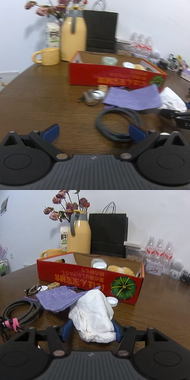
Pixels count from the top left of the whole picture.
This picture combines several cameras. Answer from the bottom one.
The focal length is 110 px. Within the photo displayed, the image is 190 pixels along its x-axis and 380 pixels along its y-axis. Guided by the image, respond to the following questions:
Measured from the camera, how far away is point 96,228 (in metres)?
0.638

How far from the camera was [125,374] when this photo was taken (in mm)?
36

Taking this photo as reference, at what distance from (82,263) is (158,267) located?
0.422 meters

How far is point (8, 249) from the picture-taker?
128.4 centimetres

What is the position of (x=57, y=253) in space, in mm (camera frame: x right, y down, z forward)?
(-208, -176, 561)

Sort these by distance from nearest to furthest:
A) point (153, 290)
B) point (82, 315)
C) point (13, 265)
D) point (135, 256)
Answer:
point (82, 315) < point (153, 290) < point (135, 256) < point (13, 265)

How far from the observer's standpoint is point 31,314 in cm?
16.3

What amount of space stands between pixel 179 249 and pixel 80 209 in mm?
697

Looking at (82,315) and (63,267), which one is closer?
(82,315)

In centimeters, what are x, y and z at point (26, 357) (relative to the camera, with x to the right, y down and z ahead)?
(-3.7, 3.8, 4.0)

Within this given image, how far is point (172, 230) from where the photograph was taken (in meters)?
0.521

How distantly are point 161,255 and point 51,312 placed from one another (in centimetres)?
67.4

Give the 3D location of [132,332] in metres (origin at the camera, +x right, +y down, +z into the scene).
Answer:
(0.031, 0.039, 0.080)

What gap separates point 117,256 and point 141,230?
268 mm

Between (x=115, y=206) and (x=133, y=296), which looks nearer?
(x=133, y=296)

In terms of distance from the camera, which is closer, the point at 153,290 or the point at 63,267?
the point at 63,267

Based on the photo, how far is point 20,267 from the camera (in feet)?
4.163

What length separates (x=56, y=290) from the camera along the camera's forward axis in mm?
265

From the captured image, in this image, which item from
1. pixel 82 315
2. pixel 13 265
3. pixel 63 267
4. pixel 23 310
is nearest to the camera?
pixel 82 315

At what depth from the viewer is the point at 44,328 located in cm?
16.1

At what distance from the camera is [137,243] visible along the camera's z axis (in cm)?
66.3

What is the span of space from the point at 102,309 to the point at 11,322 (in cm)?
15.2

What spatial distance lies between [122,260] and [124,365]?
43.1cm
